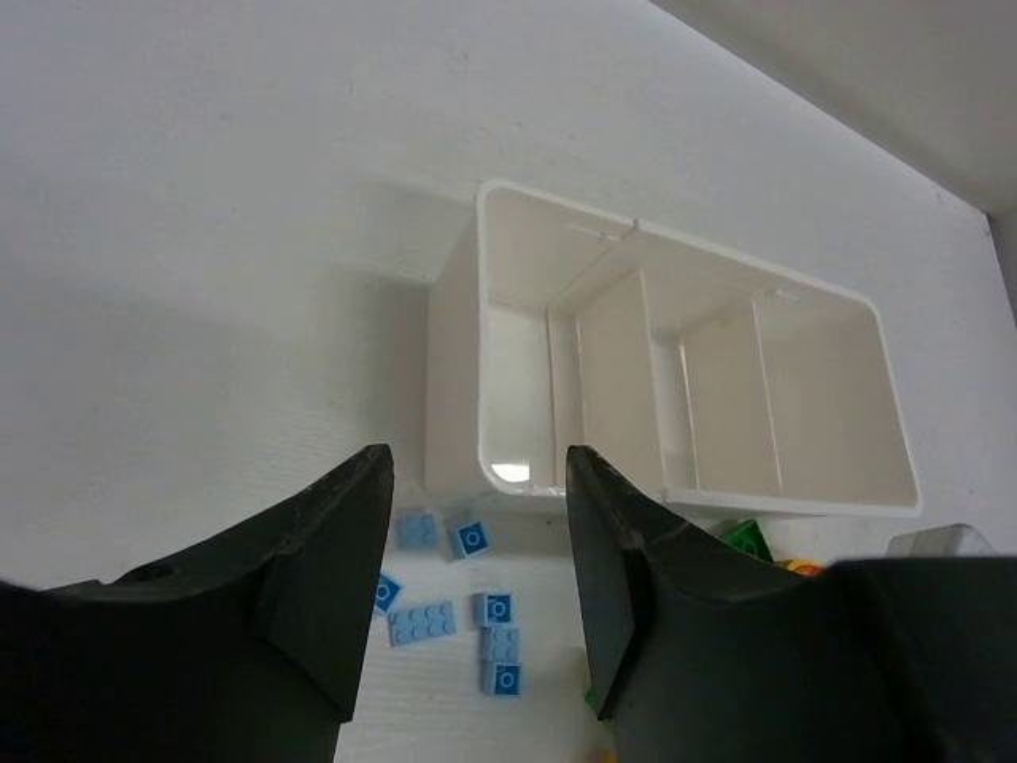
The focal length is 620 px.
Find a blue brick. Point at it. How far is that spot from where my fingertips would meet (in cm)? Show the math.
Where the fingertips would meet: at (487, 458), depth ≈ 14.9 cm
Blue brick: at (421, 623), depth ≈ 29.5 cm
Ahead = object depth − fingertip depth = 29.5 − 14.9 = 14.6 cm
Right of the fingertips ≈ -3.7 cm
Down from the fingertips ≈ 9.5 cm
Total distance = √(ahead² + right² + down²) = √(14.6² + (-3.7)² + 9.5²) = 17.8 cm
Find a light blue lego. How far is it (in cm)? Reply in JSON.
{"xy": [493, 608], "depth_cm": 30.6}
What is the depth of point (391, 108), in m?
0.377
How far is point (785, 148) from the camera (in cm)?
58.4
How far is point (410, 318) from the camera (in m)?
0.341
